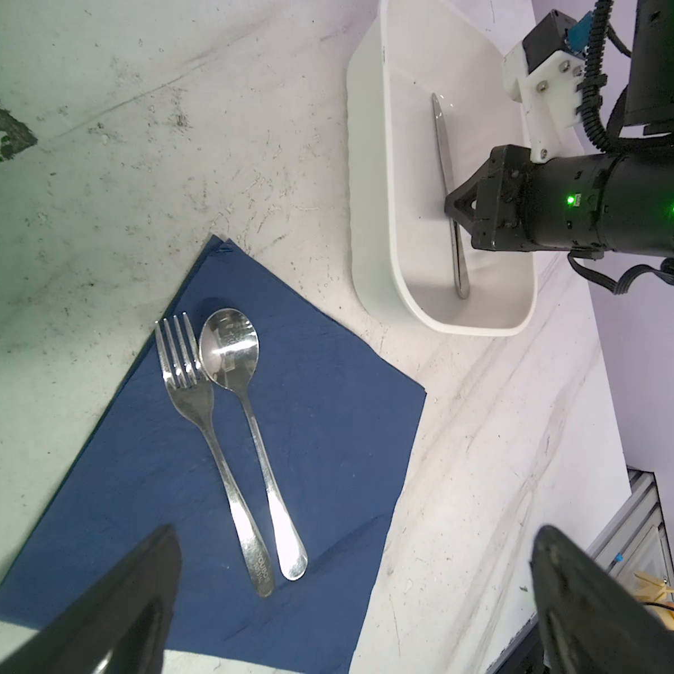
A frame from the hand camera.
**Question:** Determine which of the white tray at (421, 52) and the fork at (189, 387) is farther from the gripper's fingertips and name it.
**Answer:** the white tray

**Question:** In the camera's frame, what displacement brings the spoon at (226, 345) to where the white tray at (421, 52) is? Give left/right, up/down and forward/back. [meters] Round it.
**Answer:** right: 0.13 m, up: 0.24 m and forward: 0.12 m

